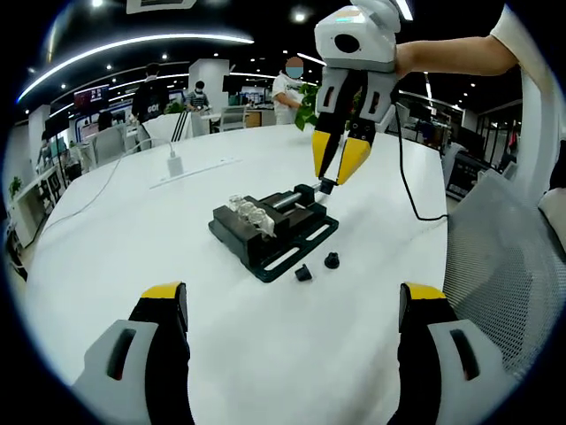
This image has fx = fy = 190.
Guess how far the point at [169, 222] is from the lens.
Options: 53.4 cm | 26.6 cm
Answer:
26.6 cm
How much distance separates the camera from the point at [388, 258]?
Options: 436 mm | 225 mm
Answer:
225 mm
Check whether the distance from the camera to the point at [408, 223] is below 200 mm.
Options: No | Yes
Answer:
No
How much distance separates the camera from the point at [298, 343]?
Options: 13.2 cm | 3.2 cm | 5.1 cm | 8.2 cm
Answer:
13.2 cm
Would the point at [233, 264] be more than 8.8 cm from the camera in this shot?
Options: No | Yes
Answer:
Yes
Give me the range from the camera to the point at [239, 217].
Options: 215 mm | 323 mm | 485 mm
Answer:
215 mm
